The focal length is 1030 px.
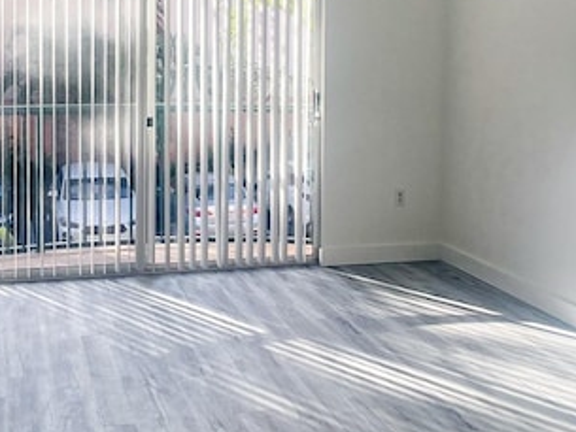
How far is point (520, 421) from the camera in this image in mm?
4157

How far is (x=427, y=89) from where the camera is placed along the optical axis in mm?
7042

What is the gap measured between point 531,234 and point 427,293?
721 millimetres

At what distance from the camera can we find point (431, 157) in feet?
23.4

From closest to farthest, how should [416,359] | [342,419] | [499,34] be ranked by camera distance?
[342,419], [416,359], [499,34]

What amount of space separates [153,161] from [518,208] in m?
2.32

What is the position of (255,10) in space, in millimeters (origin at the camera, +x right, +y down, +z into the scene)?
(-212, -1358, 6755)

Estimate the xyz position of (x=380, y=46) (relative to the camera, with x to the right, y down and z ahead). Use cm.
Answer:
(62, -114, 691)

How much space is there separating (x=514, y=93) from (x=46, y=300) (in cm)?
303

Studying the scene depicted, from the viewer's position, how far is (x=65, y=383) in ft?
15.0

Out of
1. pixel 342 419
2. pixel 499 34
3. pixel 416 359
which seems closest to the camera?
pixel 342 419

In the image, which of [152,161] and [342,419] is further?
[152,161]

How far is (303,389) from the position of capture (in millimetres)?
4508

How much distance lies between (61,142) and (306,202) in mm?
1704

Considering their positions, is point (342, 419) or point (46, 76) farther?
point (46, 76)

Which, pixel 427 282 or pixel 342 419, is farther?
pixel 427 282

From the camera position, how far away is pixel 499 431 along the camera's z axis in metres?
4.04

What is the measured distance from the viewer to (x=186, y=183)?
675 centimetres

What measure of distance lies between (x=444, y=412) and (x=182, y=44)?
11.0 ft

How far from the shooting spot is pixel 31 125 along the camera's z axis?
20.9 feet

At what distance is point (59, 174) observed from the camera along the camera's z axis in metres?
6.48

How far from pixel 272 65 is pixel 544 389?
3.13m

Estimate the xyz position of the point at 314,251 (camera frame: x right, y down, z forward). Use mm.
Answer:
(180, 244, 7065)
